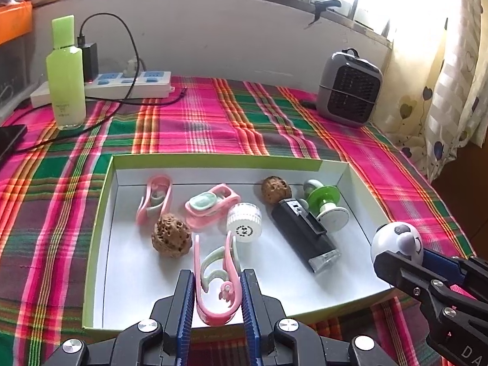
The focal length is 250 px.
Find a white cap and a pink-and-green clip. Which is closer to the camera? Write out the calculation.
White cap: at (244, 222), depth ≈ 18.2 cm
Pink-and-green clip: at (216, 282), depth ≈ 11.8 cm
Compare the depths: 11.8 < 18.2
Answer: pink-and-green clip
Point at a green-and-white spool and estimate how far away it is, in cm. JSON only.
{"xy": [327, 202], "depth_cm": 20.7}
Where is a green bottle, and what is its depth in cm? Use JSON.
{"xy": [64, 74], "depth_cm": 23.1}
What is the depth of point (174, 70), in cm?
51.1
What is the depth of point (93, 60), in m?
0.327
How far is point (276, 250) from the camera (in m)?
0.198
